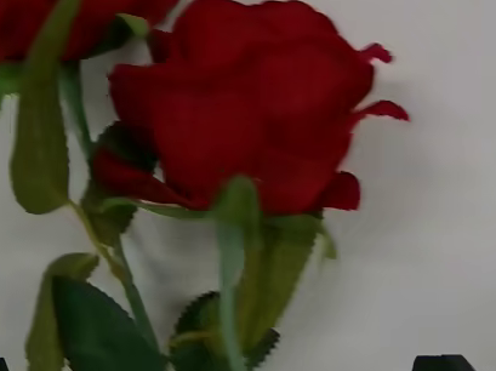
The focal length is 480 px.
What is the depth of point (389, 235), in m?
0.18
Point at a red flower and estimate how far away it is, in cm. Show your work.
Location: (284, 100)
Endpoints: (248, 174), (258, 5)
Apparent size = sqrt((258 - 248)^2 + (174 - 5)^2) = 169 px
Physical size ≈ 4.5 cm
Distance from the camera = focal length * physical size / apparent size = 480 * 4.5 / 169 = 12.8 cm
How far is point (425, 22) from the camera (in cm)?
17.7
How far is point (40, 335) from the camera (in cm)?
14.4
